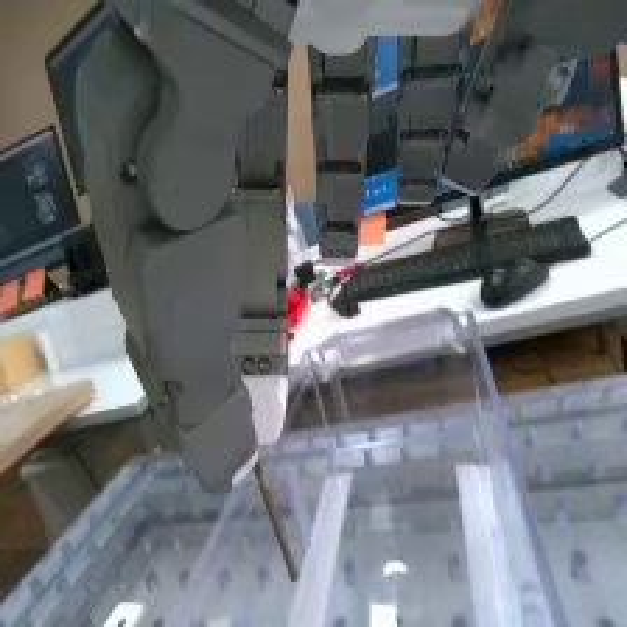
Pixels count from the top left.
Q1. Depth estimate for the container at (407, 368), please.
A1. The distance from the camera to the container at (407, 368) comes out to 24.0 centimeters.

Q2. What's the distance to pixel (404, 247) from the camera position?
A2. Relative to the camera, pixel (404, 247) sits at a depth of 96.4 centimeters.

Q3. Which of these is closer to the viewer: pixel (516, 359) or pixel (356, 578)?
A3. Of the two, pixel (516, 359) and pixel (356, 578), the one nearest the camera is pixel (356, 578).

Q4. what is distance of pixel (68, 440) to the camera
A4. The camera sees pixel (68, 440) at a depth of 74.2 centimeters.

Q5. Estimate the camera's range to pixel (121, 337).
A5. The image puts pixel (121, 337) at a depth of 101.6 centimeters.

Q6. Looking at this photo, what's the depth of pixel (578, 362)?
A6. In this image, the depth of pixel (578, 362) is roughly 132.1 centimeters.

Q7. How far away does pixel (37, 278) sit from the point where this was shot?
A7. By my estimate, pixel (37, 278) is 134.1 centimeters from the camera.

